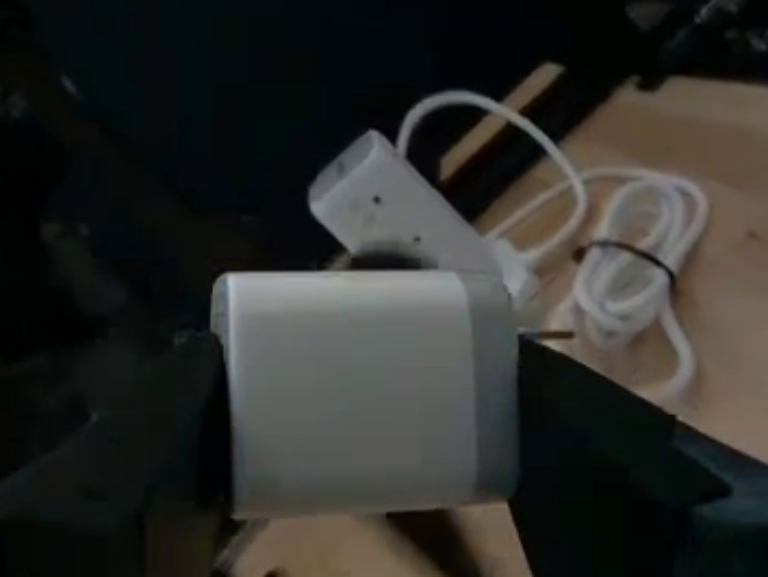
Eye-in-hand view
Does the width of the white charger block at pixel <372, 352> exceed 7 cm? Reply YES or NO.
NO.
